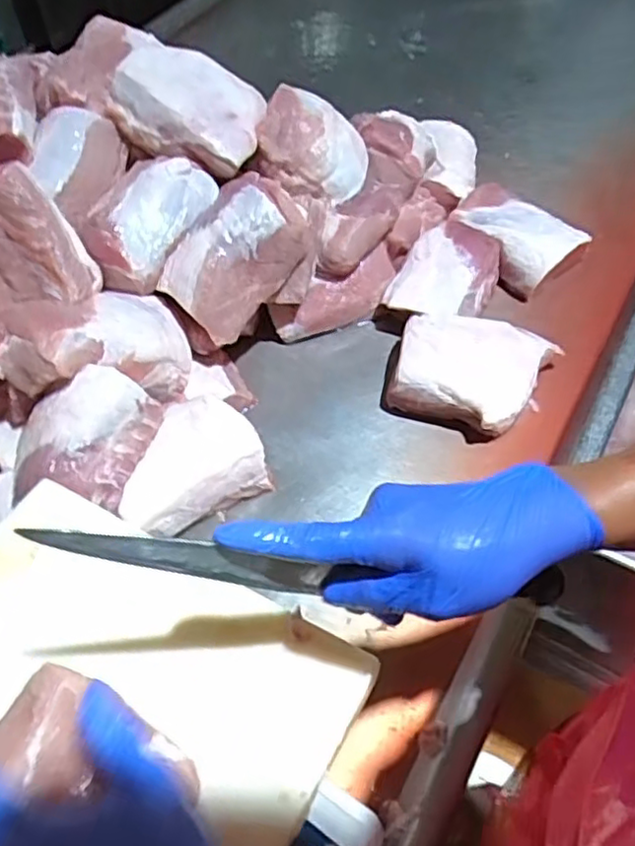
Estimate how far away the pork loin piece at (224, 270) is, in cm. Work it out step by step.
Edges: (286, 191), (188, 316)
True size ~ 17.9 cm
Size in the image = sqrt((286 - 188)**2 + (316 - 191)**2) = 159 px
Focal length ~ 670 px
Distance from the camera = focal length * true size / size in the image = 670 * 17.9 / 159 = 75.4 cm
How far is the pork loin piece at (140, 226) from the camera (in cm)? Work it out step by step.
Edges: (192, 161), (105, 287)
True size ~ 17.5 cm
Size in the image = sqrt((192 - 105)**2 + (287 - 161)**2) = 153 px
Distance from the camera = focal length * true size / size in the image = 670 * 17.5 / 153 = 76.6 cm
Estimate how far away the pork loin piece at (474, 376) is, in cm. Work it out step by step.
Edges: (392, 368), (538, 408)
True size ~ 17.4 cm
Size in the image = sqrt((538 - 392)**2 + (408 - 368)**2) = 151 px
Distance from the camera = focal length * true size / size in the image = 670 * 17.4 / 151 = 77.2 cm
